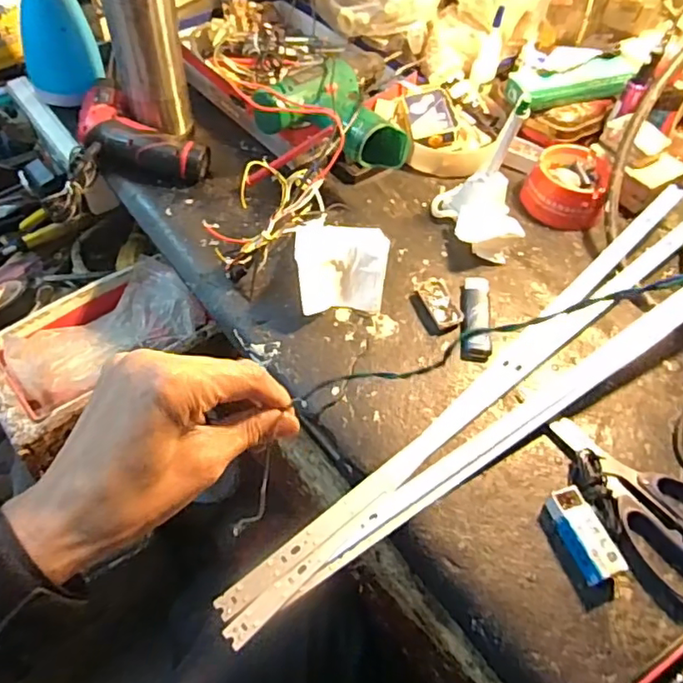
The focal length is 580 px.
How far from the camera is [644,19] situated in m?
0.67

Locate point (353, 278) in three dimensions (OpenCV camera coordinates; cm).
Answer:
(1.1, -5.7, 52.1)

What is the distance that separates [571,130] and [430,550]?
48.7 cm

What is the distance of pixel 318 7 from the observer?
27.33 inches

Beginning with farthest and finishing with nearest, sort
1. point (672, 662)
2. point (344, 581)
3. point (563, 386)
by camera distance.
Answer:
point (344, 581)
point (563, 386)
point (672, 662)

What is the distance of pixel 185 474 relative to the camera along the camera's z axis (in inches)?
11.72

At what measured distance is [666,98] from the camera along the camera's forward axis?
0.63 metres

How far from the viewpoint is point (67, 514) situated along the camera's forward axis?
0.901 feet

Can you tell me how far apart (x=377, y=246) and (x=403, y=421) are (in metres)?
0.15

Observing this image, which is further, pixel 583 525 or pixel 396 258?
pixel 396 258

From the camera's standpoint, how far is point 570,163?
62.0cm

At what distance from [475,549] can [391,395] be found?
131 mm

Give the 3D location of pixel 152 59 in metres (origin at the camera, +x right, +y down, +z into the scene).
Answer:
(-0.193, -0.288, 0.572)

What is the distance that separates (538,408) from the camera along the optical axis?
0.48m

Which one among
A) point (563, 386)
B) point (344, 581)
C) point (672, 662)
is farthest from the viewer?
point (344, 581)

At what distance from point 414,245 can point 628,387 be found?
0.757 feet

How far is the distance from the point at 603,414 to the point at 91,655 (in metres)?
0.97

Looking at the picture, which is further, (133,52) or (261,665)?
(133,52)

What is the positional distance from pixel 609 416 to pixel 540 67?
39.2cm

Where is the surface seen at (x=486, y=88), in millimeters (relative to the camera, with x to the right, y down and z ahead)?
(179, -312, 705)

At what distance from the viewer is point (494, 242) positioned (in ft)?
1.88

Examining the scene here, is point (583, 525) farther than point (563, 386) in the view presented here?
No

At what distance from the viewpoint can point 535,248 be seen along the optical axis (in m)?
0.60
